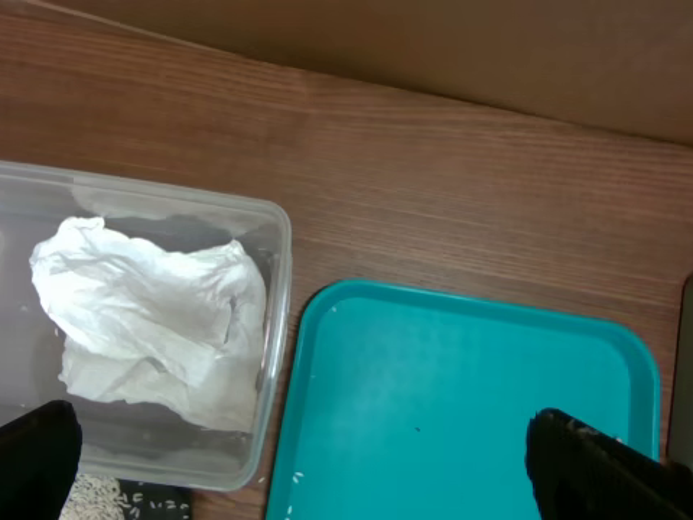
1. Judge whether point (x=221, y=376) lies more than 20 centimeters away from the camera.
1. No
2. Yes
2. Yes
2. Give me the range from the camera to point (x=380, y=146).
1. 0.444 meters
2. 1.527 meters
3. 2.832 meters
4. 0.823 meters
1. 0.444 meters
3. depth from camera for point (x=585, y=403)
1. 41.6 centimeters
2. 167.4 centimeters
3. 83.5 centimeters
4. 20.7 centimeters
1. 41.6 centimeters
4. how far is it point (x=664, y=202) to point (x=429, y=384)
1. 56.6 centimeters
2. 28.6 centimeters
2. 28.6 centimeters
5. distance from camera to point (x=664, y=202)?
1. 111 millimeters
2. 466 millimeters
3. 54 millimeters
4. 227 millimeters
2. 466 millimeters
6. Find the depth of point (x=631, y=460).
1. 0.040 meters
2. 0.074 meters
2. 0.074 meters
